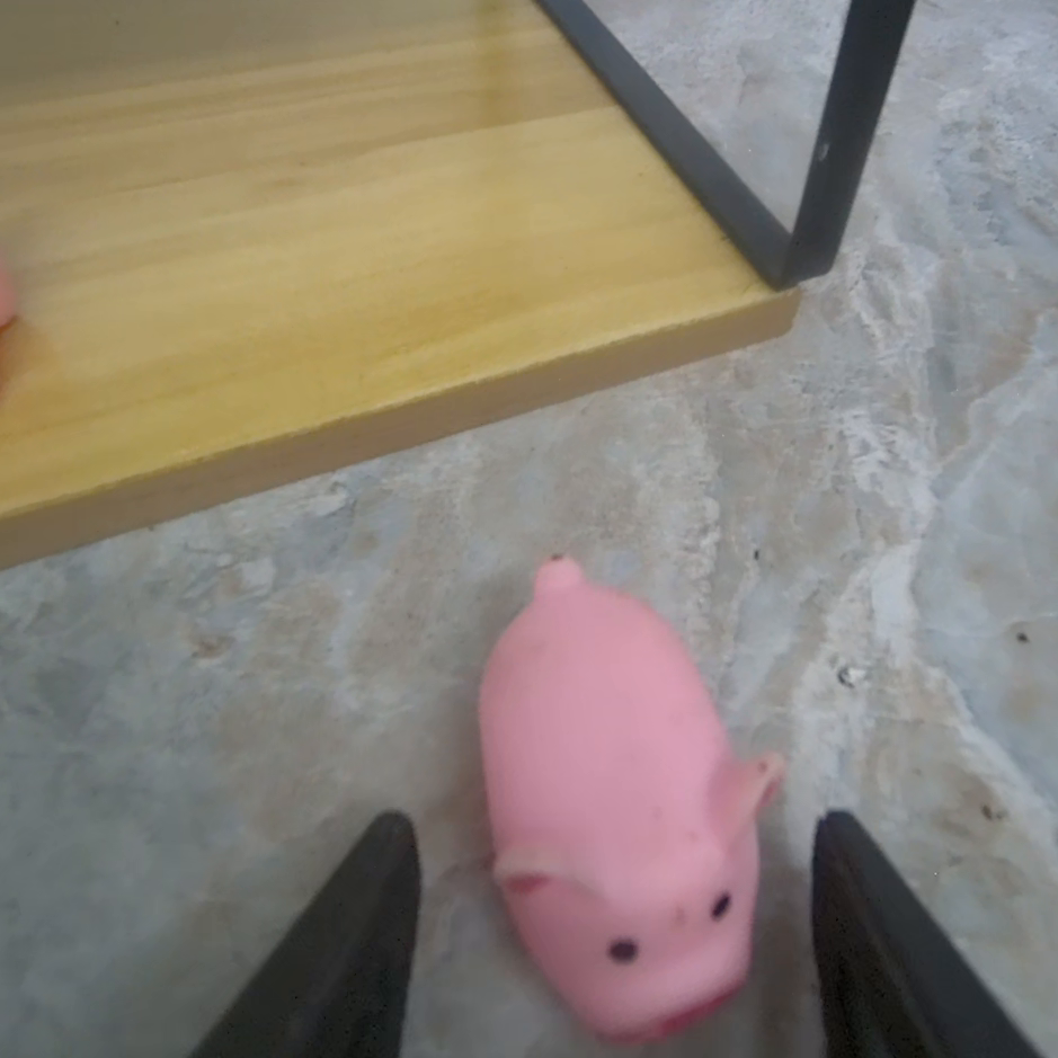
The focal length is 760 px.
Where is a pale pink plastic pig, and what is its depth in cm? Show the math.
Position in the image: (627, 802)
Endpoints: (505, 892), (716, 715)
Span in pixels = sqrt((716 - 505)^2 + (892 - 715)^2) = 275 px
True span ≈ 2.9 cm
Depth = focal length * true span / span in pixels = 760 * 2.9 / 275 = 8.0 cm
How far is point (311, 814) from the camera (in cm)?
10.4
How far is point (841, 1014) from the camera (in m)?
0.083
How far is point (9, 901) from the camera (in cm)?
9.6
